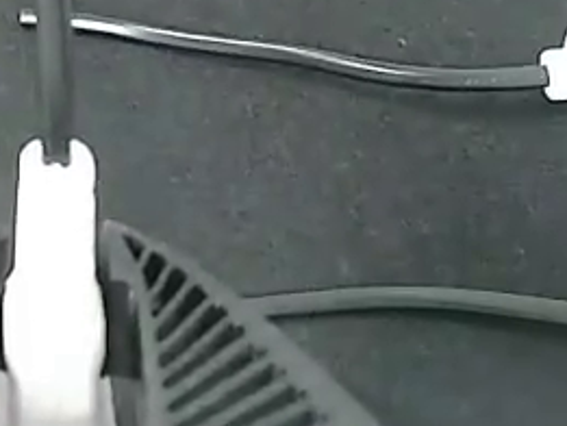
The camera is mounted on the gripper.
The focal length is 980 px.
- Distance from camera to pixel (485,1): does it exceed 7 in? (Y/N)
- Y
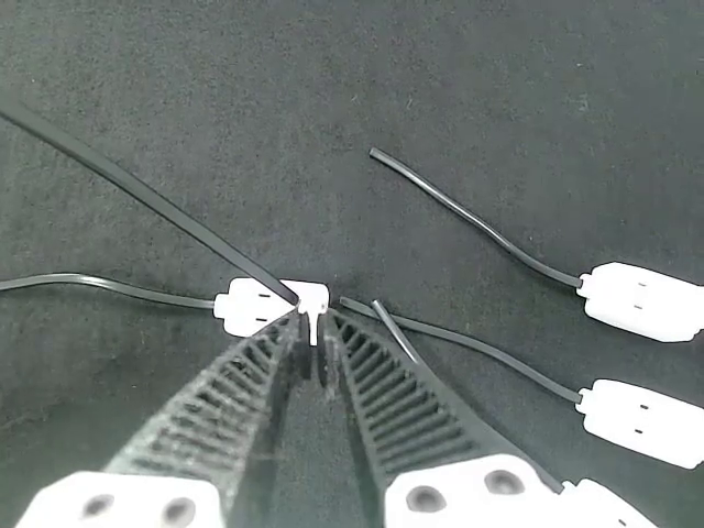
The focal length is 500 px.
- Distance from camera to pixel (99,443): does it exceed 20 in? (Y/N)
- N
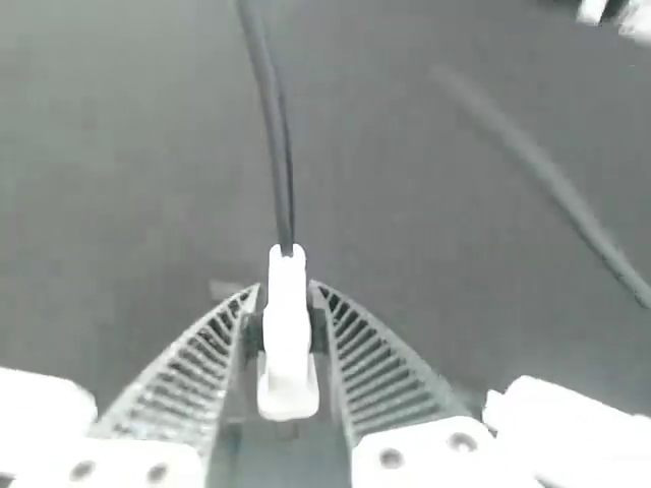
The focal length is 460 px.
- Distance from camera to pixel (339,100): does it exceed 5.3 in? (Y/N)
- Y
